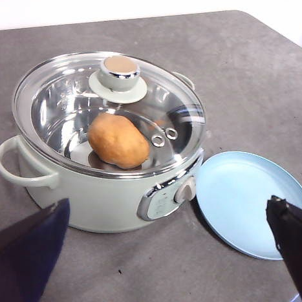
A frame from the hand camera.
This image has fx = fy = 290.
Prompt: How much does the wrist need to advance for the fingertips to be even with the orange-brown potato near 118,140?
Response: 242 millimeters

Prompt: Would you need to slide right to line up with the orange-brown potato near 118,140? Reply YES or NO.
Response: NO

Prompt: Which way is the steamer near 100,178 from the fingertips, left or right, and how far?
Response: left 71 millimeters

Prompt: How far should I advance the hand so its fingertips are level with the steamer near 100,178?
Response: 156 millimeters

